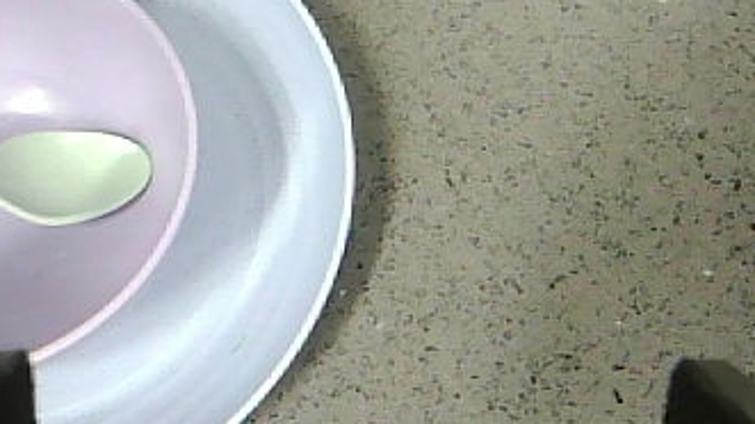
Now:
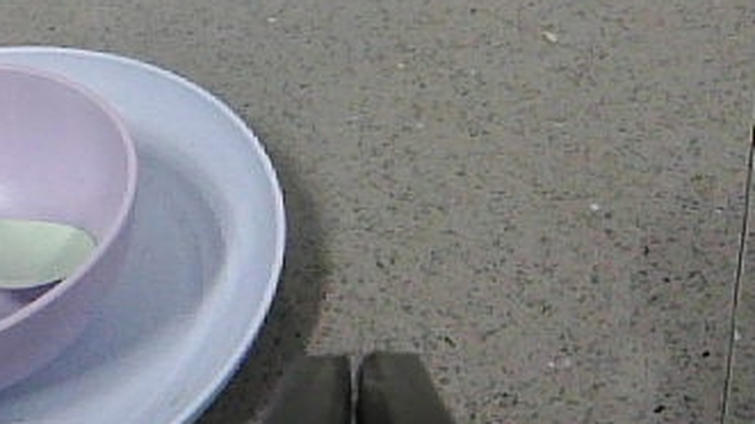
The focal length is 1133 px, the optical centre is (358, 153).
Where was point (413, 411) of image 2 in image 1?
on the gripper
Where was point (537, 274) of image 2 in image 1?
[617, 211]
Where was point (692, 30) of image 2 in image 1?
out of view
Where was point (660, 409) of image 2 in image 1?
hidden
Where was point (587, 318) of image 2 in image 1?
[665, 272]
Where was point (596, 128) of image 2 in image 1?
[704, 10]
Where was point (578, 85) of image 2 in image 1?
out of view
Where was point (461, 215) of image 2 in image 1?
[543, 125]
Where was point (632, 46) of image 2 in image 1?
out of view
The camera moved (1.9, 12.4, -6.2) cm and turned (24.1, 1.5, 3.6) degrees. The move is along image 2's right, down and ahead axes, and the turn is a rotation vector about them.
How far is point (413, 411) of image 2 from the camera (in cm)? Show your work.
Same point in image 1: it moves with the camera, so can't triangulate
Estimated depth: about 10.3 cm
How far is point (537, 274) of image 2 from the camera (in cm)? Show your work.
Same point in image 1: (617, 211)
Lens distortion: small
Without the rotation = (617, 211) rotated by (-24.1, -1.5, -3.6) degrees = (634, 710)
Shift in y = 710 - 274 = 436 px
Pixels from centre = 710 - 153 = 557 px
Depth = (focal length * move down - pixels from centre * move ahead) / shift = (1133 * 12.4 - 557 * (-6.2)) / 436 = (14049.2 - (-3453.4)) / 436 = 17502.6 / 436 = 40.1 cm
